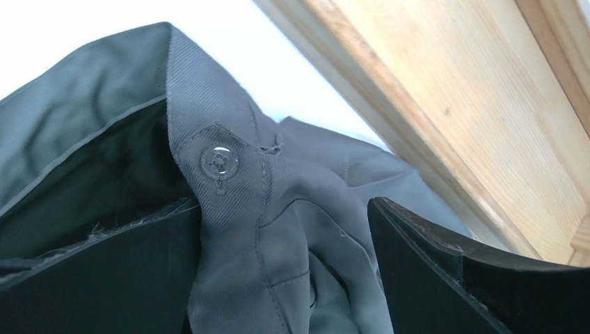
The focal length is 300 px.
### How far does the buttoned waistband located at (222, 163) lie from the point of view of this shot? Answer in metres. Digits only.
0.115

### Tell me the distance between the buttoned waistband located at (222, 163) and the surface at (92, 247). Answer in metres. Digits only.
0.052

### What's the depth to the surface at (143, 236)? Answer in metres. Digits only.
0.090

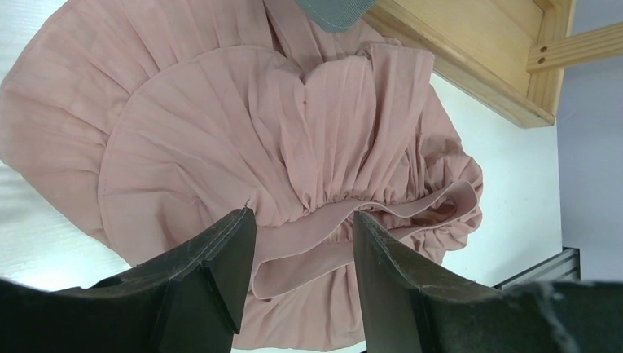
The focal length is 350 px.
### How far does the surface at (138, 257) lie from the point of view of this shot? Answer in metres. Digits only.
0.304

### Tell me the distance between the skirt located at (233, 134) and the surface at (282, 147). Answer in metres. Digits only.
0.047

### What's the depth to the skirt located at (233, 134)? Answer in metres. Digits only.
0.325

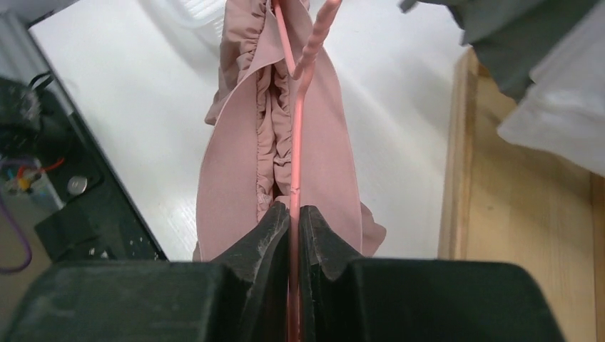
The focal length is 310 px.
### How far does the waistband located at (235, 164) lie from the point of view of this shot? Answer in metres. Digits only.
0.203

### Tell me the distance between the waistband located at (235, 164) and the surface at (79, 111). Answer in metres. Digits only.
0.463

### What's the depth to the surface at (23, 122)? Answer in metres. Digits only.
0.385

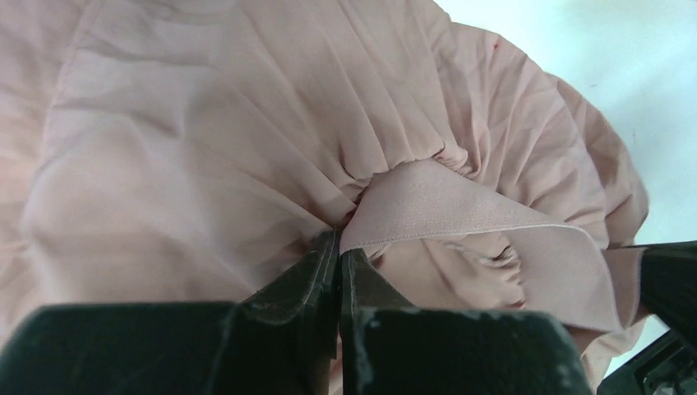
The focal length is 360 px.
### How far does the surface at (176, 227) lie from the point of view of this shot? Answer in metres. Digits only.
0.151

### Tell me the distance between the surface at (176, 227) and the flat elastic waistband located at (460, 214). Answer in metres. Digits only.
0.122

### What's the depth to the flat elastic waistband located at (460, 214)? Answer in metres. Digits only.
0.154

